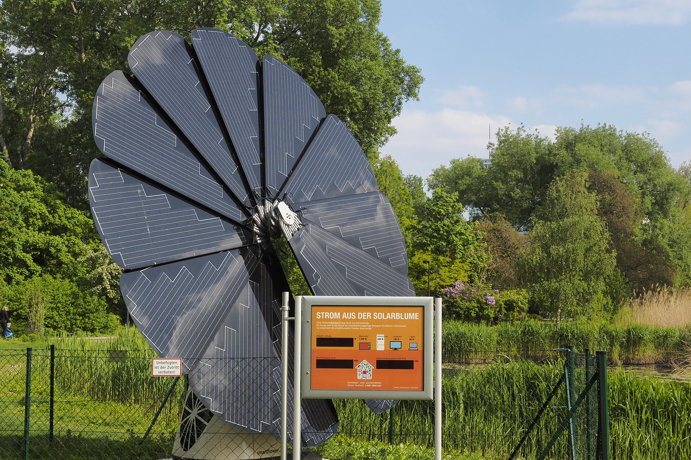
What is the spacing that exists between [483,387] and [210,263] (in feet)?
19.2

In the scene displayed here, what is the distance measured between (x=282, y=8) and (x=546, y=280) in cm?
1792

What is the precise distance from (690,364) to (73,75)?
32.4m

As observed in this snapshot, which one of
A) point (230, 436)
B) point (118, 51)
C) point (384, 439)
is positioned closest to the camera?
point (230, 436)

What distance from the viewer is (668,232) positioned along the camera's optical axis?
47.3m

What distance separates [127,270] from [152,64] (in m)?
2.44

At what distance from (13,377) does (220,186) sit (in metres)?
10.8

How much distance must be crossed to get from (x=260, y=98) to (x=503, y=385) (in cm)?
613

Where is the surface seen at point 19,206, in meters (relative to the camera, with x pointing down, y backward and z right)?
(-1.14, -32.81, -16.15)

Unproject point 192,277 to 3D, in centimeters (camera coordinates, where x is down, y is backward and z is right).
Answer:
(51, -695, -162)

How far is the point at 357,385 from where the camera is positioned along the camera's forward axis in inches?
245

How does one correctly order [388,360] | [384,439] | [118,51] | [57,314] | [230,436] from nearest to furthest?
[388,360], [230,436], [384,439], [57,314], [118,51]

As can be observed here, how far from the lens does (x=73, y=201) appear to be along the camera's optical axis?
40.5 metres

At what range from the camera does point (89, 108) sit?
34147 millimetres

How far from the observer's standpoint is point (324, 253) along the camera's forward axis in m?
7.52

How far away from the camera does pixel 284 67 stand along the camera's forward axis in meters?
8.77

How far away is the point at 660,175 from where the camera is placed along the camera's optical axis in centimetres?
5124

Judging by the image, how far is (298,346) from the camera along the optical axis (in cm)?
629

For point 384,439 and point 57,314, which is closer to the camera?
point 384,439

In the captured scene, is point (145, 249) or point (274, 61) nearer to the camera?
point (145, 249)

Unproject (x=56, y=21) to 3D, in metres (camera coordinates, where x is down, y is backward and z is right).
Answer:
(-10.78, -34.35, -14.89)

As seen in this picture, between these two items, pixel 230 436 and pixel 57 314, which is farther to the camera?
pixel 57 314

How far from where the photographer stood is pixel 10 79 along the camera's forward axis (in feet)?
128
